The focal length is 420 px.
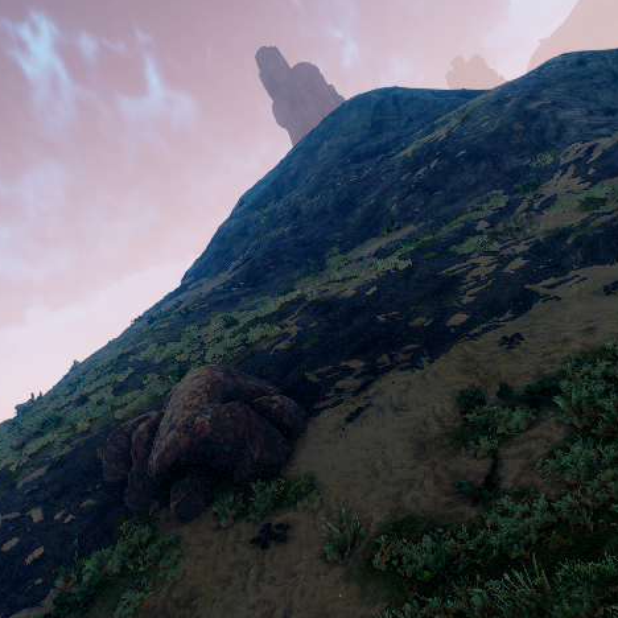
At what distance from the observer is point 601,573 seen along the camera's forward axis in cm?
295

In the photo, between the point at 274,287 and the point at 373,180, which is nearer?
the point at 274,287

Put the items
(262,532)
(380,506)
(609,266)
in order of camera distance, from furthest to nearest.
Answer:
(609,266) → (262,532) → (380,506)

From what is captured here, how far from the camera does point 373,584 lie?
5028mm

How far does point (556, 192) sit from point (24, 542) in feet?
67.9

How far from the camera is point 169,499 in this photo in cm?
1001

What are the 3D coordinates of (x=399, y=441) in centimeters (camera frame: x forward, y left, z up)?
(827, -175, -258)

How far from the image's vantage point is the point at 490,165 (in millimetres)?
21641

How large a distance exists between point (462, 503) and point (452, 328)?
6847 mm

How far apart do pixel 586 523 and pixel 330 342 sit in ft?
31.5

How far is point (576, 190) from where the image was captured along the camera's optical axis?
15979 millimetres

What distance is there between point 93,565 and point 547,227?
16136 mm

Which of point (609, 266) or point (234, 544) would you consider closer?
point (234, 544)

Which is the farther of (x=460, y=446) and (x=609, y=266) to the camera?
(x=609, y=266)

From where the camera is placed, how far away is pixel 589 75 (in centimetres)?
2524

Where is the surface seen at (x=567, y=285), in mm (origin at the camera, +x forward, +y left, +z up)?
(11520, -6883, 617)

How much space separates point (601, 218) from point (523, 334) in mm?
5994

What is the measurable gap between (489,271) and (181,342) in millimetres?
13319

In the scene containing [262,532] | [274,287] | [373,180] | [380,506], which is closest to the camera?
[380,506]

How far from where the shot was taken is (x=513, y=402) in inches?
299

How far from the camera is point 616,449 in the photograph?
490 cm

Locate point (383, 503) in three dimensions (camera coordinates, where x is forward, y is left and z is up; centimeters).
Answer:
(668, -116, -307)

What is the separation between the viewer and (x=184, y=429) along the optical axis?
9.80 m
